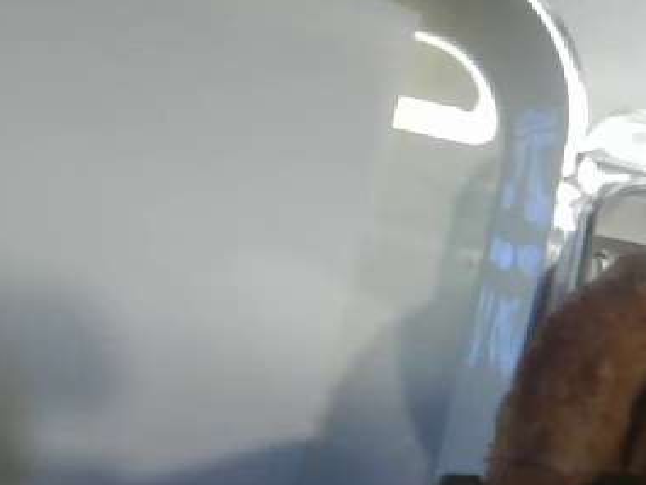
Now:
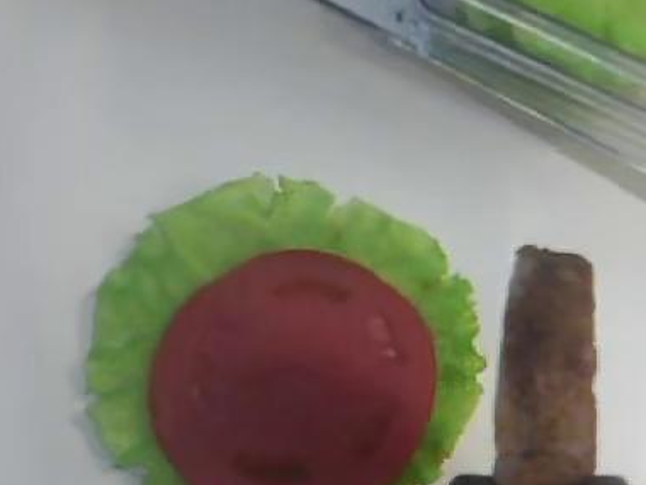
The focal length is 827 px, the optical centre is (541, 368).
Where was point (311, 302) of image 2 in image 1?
out of view
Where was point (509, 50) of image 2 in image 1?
out of view
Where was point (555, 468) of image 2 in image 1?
moved
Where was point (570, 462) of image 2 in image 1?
moved
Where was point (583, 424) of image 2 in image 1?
moved
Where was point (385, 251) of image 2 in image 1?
out of view
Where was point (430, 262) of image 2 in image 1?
out of view
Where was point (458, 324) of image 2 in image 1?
out of view
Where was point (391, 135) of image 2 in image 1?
out of view
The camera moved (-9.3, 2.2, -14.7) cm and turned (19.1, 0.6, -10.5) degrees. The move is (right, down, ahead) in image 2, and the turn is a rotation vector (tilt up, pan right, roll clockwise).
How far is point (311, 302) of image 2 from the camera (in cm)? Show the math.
In image 1: out of view, so can't triangulate
Estimated depth ≈ 26.0 cm
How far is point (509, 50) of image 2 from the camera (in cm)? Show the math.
In image 1: out of view, so can't triangulate
Estimated depth ≈ 27.2 cm
